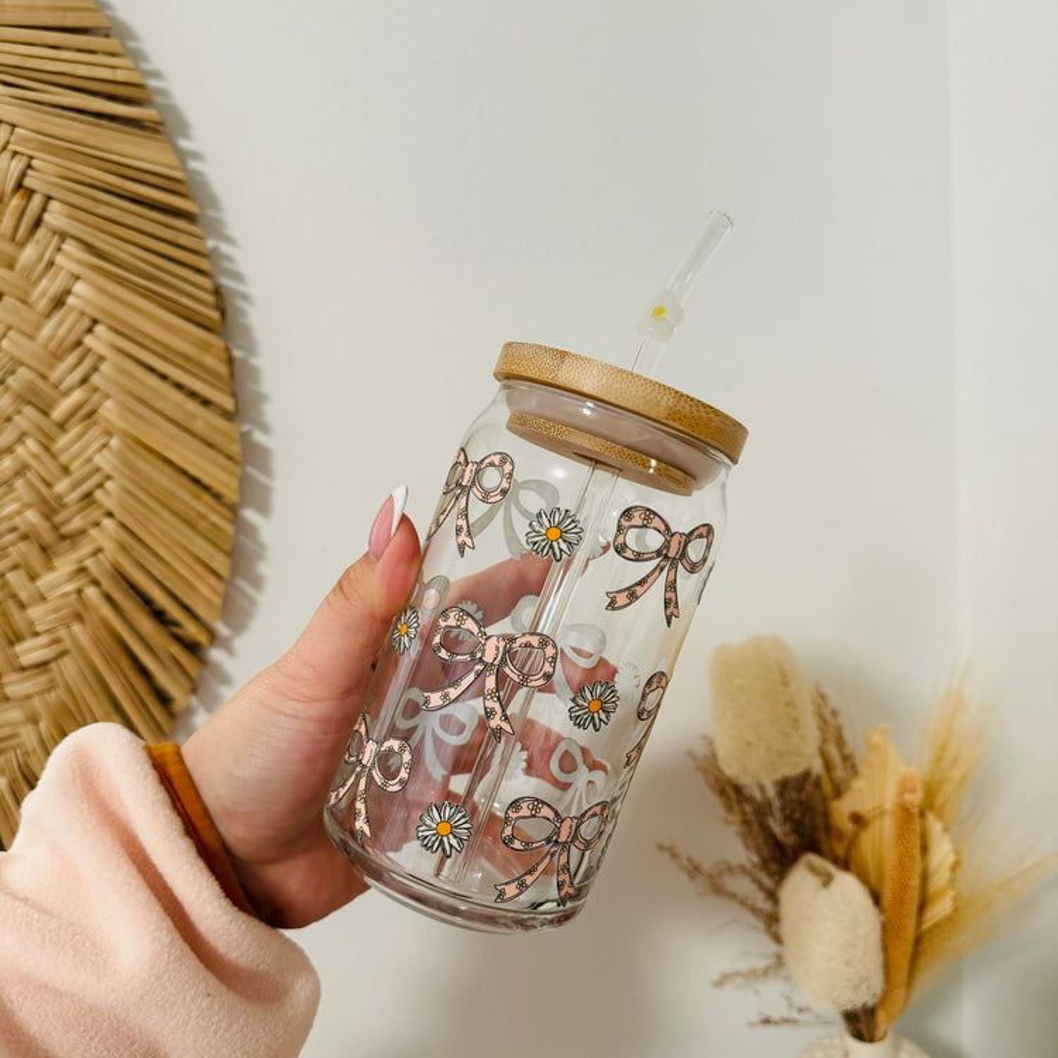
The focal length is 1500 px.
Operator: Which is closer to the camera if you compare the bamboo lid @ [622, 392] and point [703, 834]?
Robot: the bamboo lid @ [622, 392]
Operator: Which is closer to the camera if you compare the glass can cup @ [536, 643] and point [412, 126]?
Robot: the glass can cup @ [536, 643]
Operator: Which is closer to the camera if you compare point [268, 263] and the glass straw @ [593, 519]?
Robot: the glass straw @ [593, 519]
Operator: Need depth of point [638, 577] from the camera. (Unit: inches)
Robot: 15.7 in
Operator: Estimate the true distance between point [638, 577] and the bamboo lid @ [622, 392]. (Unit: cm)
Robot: 5.4 cm
